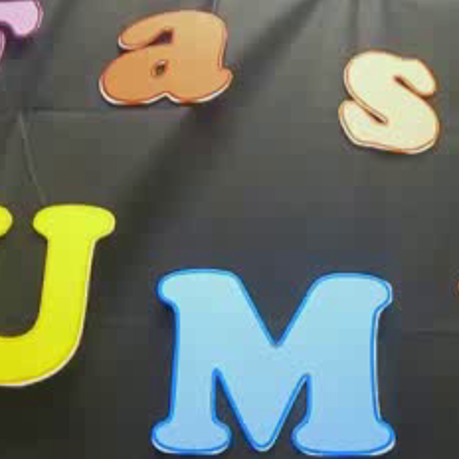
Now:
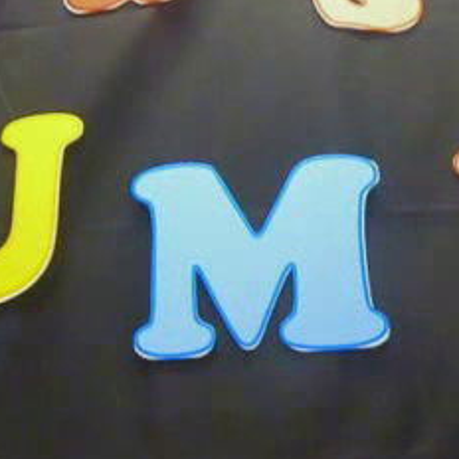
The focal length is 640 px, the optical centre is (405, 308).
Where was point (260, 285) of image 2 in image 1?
[276, 392]
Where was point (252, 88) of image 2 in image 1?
[276, 198]
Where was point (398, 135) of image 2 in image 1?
[410, 256]
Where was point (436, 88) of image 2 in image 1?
[447, 210]
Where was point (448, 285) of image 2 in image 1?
[449, 400]
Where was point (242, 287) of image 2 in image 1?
[258, 393]
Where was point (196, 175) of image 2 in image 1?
[221, 282]
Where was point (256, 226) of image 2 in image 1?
[275, 336]
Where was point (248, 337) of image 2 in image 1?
[262, 439]
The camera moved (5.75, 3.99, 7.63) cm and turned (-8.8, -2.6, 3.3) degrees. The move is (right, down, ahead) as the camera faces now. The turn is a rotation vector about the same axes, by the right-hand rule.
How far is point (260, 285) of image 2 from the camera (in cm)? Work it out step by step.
Match in image 1: (276, 392)
Lens distortion: too large to triangulate
Depth by eye ~ 89.2 cm
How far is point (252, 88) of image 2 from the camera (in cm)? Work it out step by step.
Match in image 1: (276, 198)
Lens distortion: too large to triangulate
Depth by eye ~ 92.8 cm
